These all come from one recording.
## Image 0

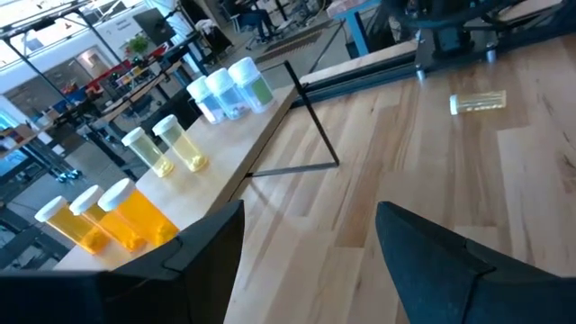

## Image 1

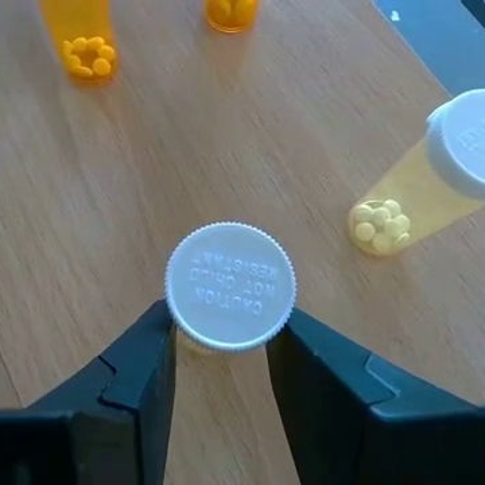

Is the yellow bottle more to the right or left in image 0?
left
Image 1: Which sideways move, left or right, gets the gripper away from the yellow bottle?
left
